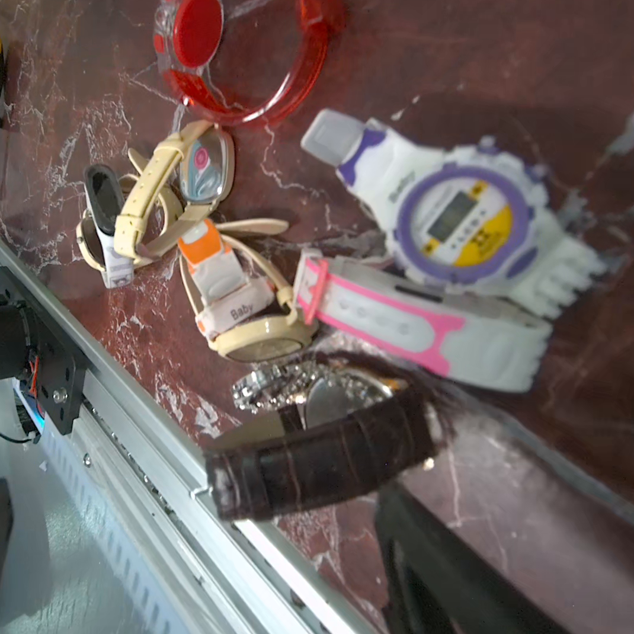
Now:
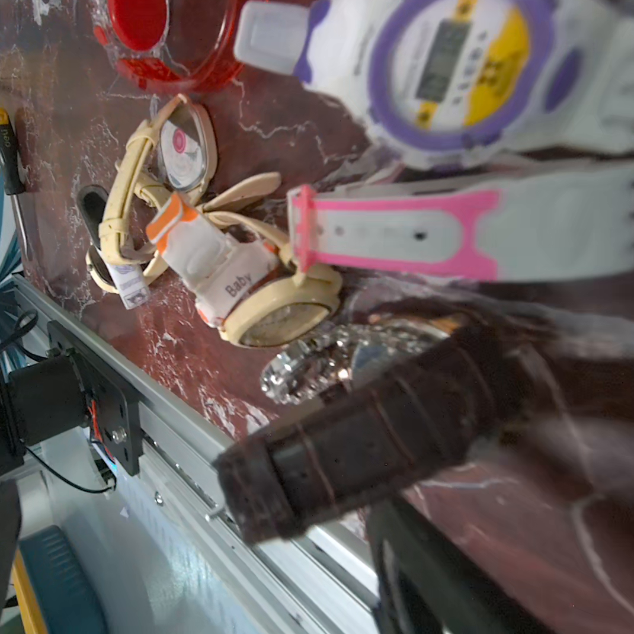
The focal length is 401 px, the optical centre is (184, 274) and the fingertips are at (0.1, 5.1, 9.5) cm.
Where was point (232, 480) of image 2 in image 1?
[225, 471]
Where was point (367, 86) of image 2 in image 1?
[398, 214]
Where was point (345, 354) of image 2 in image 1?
[304, 383]
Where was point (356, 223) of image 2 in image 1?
[359, 304]
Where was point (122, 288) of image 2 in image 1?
[111, 270]
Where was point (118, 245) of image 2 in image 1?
[134, 241]
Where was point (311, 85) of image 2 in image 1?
[352, 188]
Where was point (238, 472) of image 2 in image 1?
[230, 465]
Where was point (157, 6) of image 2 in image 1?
[213, 32]
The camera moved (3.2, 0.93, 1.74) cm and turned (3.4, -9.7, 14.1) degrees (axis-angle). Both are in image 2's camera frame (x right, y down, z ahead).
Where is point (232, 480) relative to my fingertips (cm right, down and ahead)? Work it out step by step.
Same point in image 1: (225, 471)
Lens distortion: small
Without the rotation = (225, 471) rotated by (-3.4, 9.7, -14.1) degrees = (352, 485)
Disparity in x = 352 - 232 = 120 px
Pixels from centre = 352 - 184 = 168 px
Depth = (focal length · move right - pixels from centre · move ahead) / disparity = (401 · 3.2 - 168 · 1.74) / 120 = (1283.2 - 292.32) / 120 = 990.88 / 120 = 8.3 cm
Right of the camera ≈ 1.0 cm
Down from the camera ≈ 4.0 cm
Offset = (right, down, depth) - fingertips = (1.0, 4.0, 8.3) - (0.1, 5.1, 9.5) = (0.9, -1.1, -1.2) cm
Between the fingers? maybe
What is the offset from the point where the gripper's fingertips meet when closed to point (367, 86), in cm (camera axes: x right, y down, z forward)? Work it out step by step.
Same point in image 1: (398, 214)
Lens distortion: small
Without the rotation = (398, 214) rotated by (-3.4, 9.7, -14.1) degrees = (470, 169)
Disparity in x = 470 - 367 = 103 px
Pixels from centre = 470 - 184 = 286 px
Depth = (focal length · move right - pixels from centre · move ahead) / disparity = (401 · 3.2 - 286 · 1.74) / 103 = (1283.2 - 497.64) / 103 = 785.56 / 103 = 7.6 cm
Right of the camera ≈ 3.5 cm
Down from the camera ≈ -3.3 cm
Offset = (right, down, depth) - fingertips = (3.5, -3.3, 7.6) - (0.1, 5.1, 9.5) = (3.4, -8.4, -1.9) cm
Between the fingers? no
